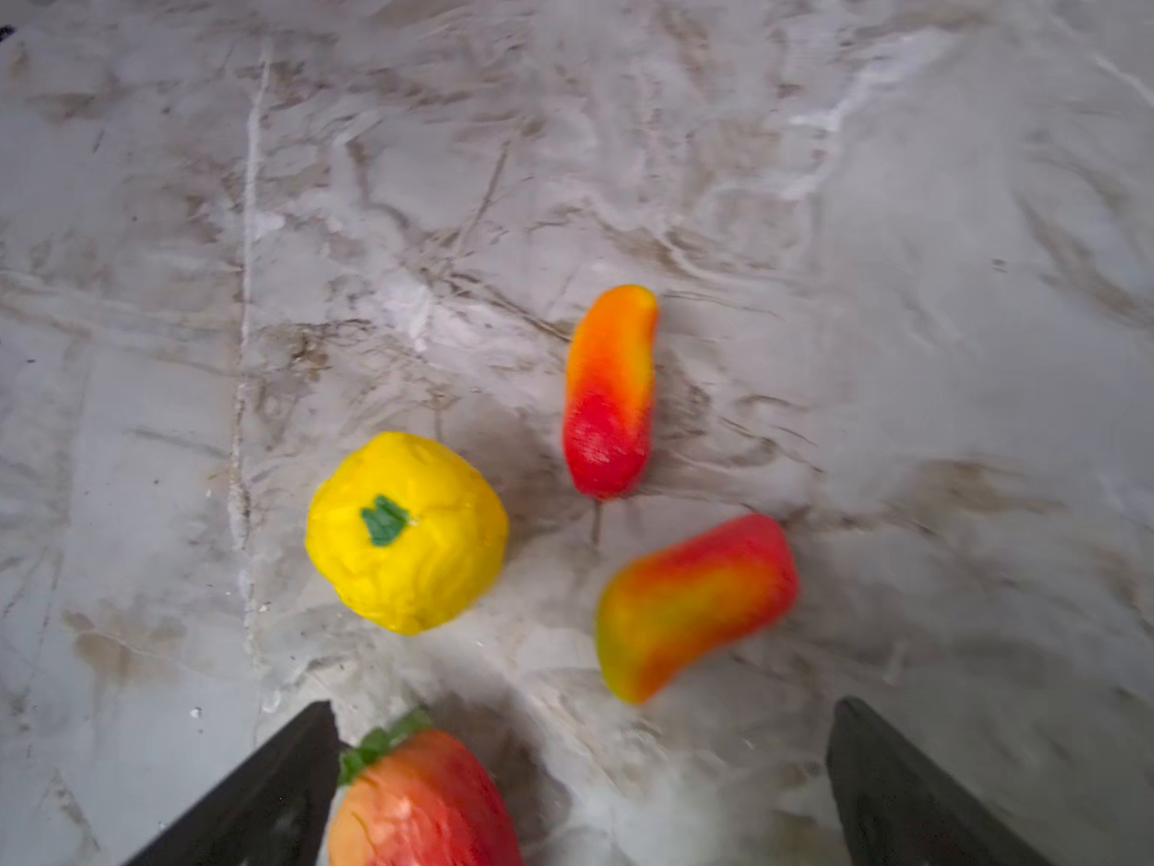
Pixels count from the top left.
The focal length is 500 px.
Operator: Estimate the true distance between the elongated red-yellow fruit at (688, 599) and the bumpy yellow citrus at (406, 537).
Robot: Roughly 9.4cm.
